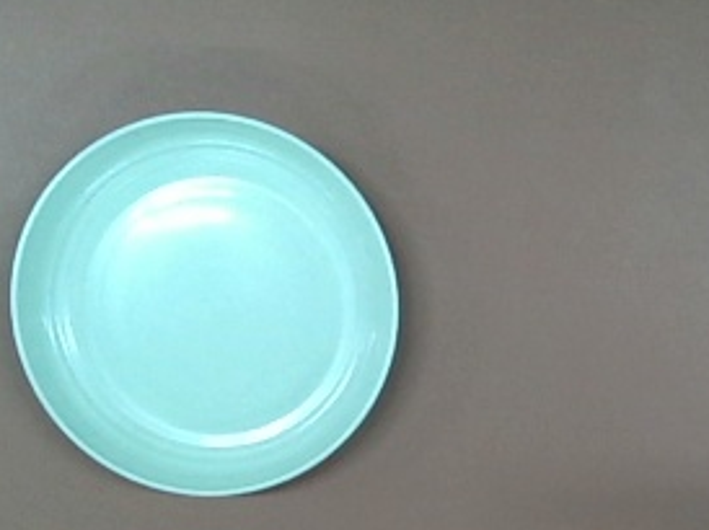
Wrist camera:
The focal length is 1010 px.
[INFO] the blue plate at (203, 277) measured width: 19.8 centimeters
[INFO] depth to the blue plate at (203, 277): 53.7 centimeters
